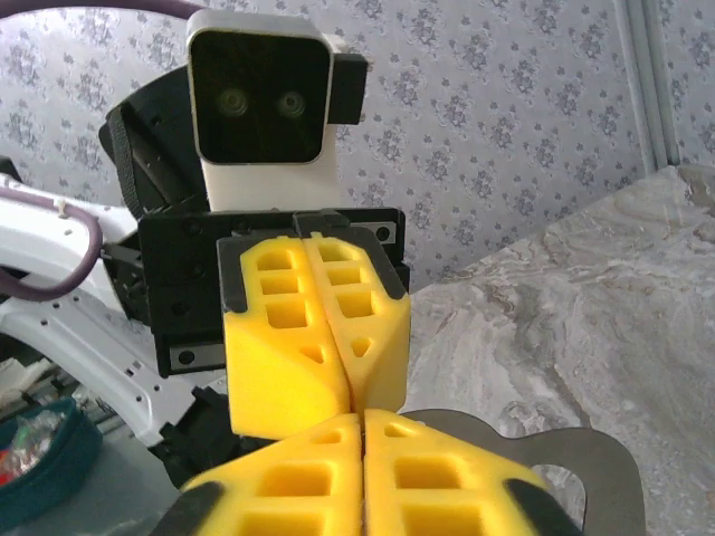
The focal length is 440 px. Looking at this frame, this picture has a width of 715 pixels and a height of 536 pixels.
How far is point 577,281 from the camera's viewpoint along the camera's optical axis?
0.57 m

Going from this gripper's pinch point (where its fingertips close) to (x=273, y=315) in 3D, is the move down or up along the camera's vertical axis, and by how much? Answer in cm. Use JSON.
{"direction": "up", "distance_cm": 2.3}

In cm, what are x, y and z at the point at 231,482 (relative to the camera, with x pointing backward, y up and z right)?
(-6.4, -3.2, -1.9)

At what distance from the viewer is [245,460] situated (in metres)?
0.07

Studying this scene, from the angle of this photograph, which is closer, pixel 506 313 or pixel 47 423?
pixel 506 313

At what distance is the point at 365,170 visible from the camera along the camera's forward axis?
0.70 meters

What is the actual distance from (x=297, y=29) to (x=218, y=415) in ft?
1.34

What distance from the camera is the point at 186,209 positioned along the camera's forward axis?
21.7cm

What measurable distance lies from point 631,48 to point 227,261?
0.79m

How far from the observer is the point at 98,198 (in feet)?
2.16

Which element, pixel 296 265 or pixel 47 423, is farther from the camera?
pixel 47 423

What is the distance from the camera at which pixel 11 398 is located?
3.773 ft

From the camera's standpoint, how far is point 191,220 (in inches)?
5.76

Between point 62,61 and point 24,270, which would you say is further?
point 62,61

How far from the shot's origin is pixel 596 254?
59.9cm

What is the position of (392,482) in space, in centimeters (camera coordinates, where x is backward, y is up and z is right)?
(-6.4, -3.2, 0.5)

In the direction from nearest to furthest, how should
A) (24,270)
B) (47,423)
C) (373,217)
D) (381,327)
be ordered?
(381,327) < (373,217) < (24,270) < (47,423)

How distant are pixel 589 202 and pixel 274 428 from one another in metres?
0.81

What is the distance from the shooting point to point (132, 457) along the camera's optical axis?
0.70 m

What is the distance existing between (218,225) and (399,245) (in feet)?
0.25

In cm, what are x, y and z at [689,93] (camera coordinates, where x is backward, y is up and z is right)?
(-64.7, 26.3, 49.5)

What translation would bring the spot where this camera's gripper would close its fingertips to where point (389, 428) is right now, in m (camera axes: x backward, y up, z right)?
(0.011, 0.005, 0.005)

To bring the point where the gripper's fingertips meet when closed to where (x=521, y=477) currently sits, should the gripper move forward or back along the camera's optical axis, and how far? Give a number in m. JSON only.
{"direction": "back", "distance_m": 0.029}

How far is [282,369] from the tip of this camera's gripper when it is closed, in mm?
23

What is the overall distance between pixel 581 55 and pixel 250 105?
714 mm

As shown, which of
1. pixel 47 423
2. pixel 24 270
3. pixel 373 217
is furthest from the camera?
pixel 47 423

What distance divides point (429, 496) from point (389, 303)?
0.205ft
